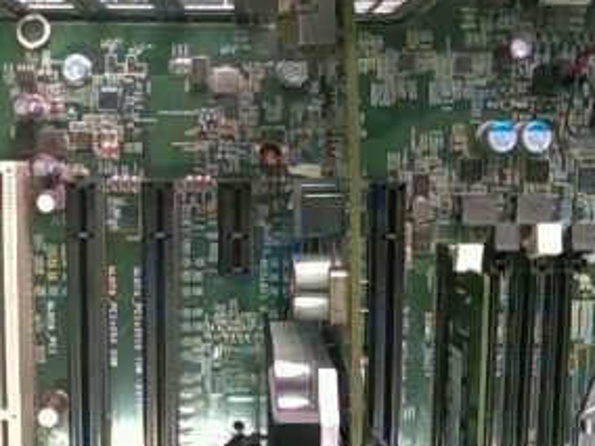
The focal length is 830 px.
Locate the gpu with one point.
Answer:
(304, 432)

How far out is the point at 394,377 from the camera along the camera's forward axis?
231 mm

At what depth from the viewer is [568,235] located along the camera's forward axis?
21.7cm

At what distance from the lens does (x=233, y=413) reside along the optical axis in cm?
23.2

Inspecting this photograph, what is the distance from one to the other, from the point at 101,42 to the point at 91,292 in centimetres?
6.8

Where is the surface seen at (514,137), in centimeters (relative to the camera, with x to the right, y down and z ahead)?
(5.7, -2.3, 22.1)

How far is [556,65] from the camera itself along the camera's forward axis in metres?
0.221

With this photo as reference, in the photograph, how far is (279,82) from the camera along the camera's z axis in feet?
0.733

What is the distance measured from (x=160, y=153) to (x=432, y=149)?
0.075m

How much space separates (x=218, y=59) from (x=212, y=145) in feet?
0.076

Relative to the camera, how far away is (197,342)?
229 mm

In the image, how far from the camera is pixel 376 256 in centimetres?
22.7

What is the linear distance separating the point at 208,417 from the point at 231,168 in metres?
0.070

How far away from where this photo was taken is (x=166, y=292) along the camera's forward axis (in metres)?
0.227

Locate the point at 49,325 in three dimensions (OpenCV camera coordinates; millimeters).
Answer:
(-69, 28, 226)
